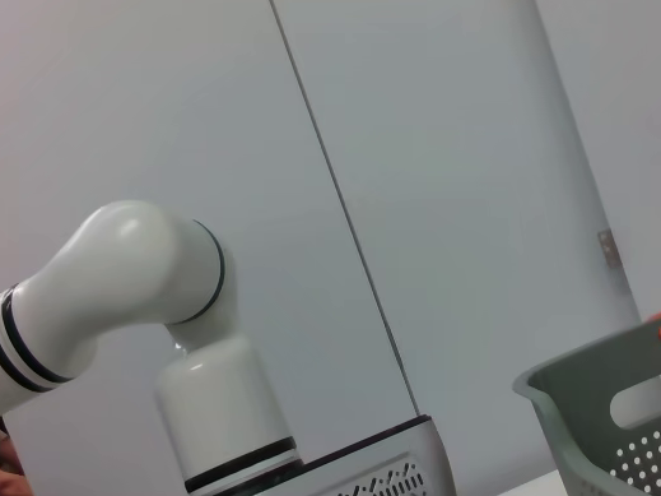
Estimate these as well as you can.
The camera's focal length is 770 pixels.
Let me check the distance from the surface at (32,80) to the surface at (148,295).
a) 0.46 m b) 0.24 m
a)
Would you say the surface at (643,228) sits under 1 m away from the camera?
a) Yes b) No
a)
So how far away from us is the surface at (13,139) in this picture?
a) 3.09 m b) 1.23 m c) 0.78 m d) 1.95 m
c)
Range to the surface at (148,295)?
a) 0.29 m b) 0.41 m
b)
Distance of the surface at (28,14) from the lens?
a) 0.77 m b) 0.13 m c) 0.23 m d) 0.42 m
a)
